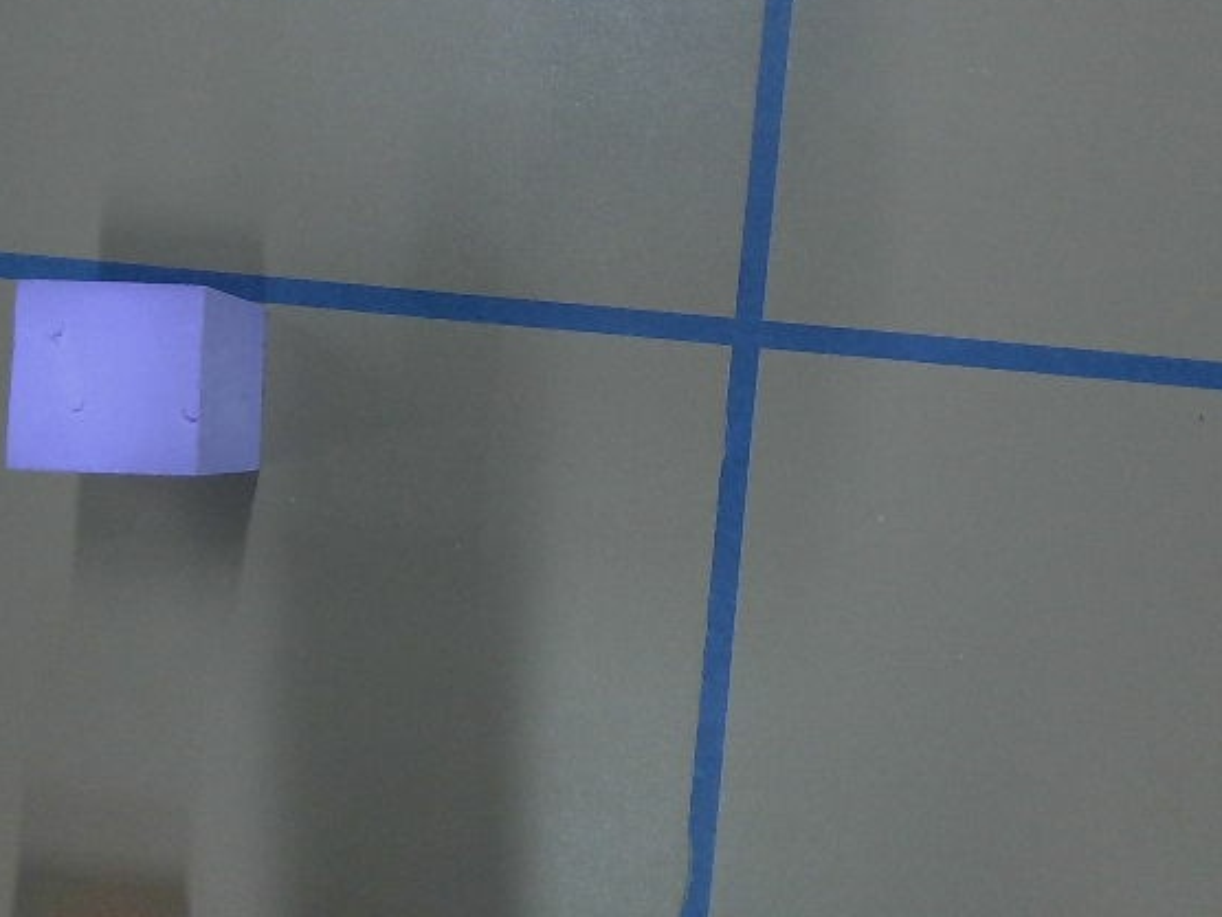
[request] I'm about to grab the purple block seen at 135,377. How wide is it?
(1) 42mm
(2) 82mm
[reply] (2)
